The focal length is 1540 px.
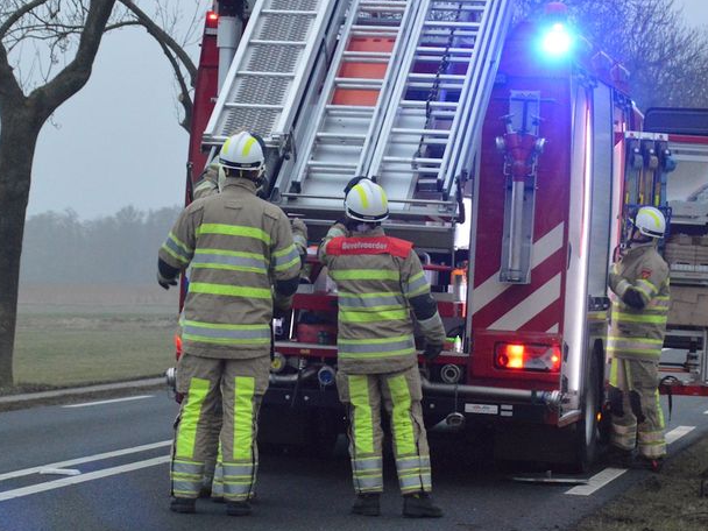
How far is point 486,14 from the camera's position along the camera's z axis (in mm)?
9580

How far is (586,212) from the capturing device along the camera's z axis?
32.8ft

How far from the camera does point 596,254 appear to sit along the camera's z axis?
10826 millimetres

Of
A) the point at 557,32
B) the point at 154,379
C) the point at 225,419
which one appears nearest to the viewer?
the point at 225,419

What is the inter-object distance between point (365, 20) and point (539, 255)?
1.89 meters

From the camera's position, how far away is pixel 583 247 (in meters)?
9.99

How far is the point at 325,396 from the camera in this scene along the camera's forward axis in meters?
9.34

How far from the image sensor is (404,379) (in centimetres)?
859

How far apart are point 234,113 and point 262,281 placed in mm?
1332

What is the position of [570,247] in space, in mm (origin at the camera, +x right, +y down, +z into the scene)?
(1360, -114, 9723)

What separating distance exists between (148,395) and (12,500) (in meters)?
9.39

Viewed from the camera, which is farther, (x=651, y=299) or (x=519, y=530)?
(x=651, y=299)

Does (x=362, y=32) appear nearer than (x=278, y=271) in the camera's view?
No

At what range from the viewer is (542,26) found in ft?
32.3

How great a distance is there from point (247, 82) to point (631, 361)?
12.4 feet

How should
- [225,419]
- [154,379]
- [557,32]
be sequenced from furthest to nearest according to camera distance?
[154,379] → [557,32] → [225,419]

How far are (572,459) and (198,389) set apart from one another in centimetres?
307

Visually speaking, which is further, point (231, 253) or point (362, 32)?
point (362, 32)

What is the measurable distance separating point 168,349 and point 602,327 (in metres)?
23.4

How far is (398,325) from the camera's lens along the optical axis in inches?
340

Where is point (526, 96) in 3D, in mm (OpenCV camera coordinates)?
(1076, -1055, 9586)

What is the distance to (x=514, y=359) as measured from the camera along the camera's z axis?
9457mm

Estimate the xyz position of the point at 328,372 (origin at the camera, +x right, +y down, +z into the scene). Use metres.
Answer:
(-0.15, 0.65, 9.36)
